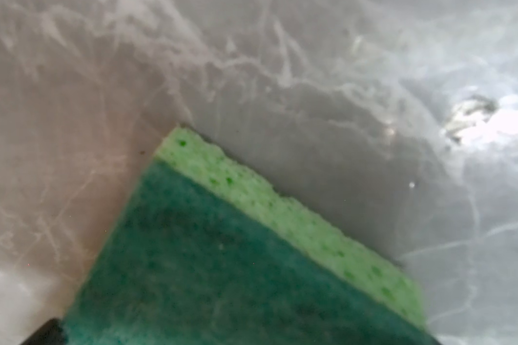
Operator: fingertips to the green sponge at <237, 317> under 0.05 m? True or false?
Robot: true
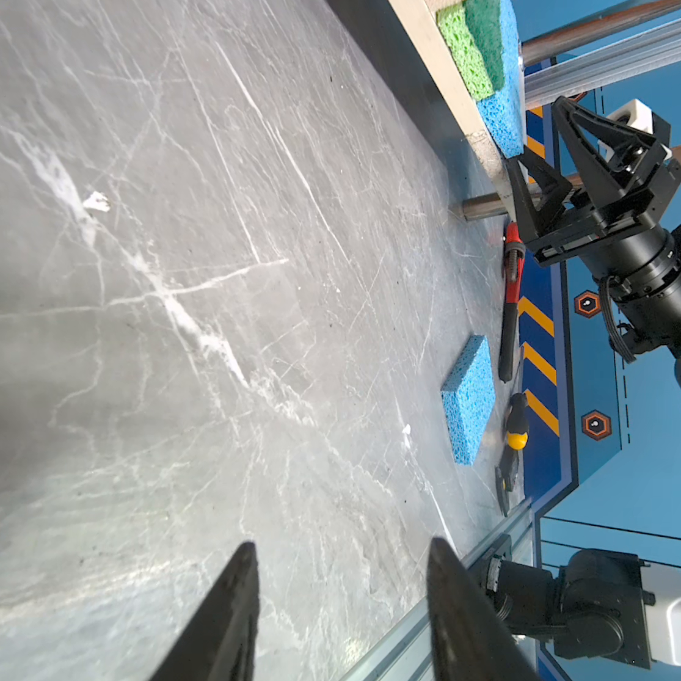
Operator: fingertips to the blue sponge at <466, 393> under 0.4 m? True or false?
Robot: true
